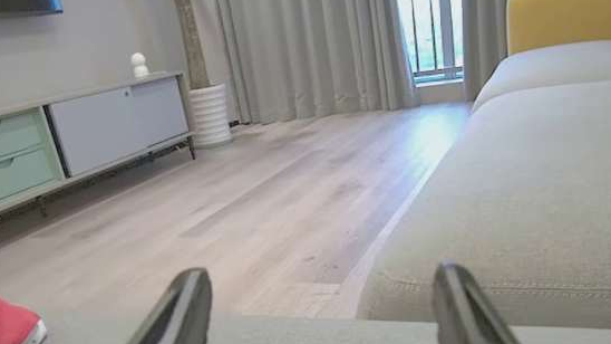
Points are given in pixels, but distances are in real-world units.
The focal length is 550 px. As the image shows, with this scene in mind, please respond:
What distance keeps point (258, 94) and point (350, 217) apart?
2.534 m

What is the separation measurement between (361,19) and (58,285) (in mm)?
2724

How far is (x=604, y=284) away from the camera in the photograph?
480 mm

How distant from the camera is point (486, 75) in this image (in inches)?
138.27

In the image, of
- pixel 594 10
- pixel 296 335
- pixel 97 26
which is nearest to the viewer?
pixel 296 335

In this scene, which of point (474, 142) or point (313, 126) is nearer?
point (474, 142)

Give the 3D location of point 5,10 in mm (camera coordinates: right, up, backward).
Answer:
(-1329, 708, -2532)

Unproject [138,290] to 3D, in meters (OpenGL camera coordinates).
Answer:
(-0.463, -0.330, -1.503)

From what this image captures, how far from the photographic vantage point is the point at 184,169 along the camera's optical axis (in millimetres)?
3020

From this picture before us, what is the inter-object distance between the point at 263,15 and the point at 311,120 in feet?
2.615

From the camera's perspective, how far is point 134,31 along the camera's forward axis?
3383 millimetres

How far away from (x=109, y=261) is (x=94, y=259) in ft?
0.279

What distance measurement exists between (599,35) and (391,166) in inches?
42.10

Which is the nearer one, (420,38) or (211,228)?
(211,228)

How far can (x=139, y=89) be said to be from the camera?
2853mm

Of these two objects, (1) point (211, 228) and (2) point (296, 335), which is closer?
(2) point (296, 335)

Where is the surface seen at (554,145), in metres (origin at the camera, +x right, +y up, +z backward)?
(0.373, 0.039, -0.826)

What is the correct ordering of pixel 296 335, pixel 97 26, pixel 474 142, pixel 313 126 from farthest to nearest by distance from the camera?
pixel 313 126 → pixel 97 26 → pixel 474 142 → pixel 296 335

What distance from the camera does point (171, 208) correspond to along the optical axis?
2.279 m

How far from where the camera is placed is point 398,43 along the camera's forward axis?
3.686 metres

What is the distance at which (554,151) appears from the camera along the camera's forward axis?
2.630 feet

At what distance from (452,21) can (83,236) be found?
2.674m

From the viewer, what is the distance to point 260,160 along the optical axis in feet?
9.611
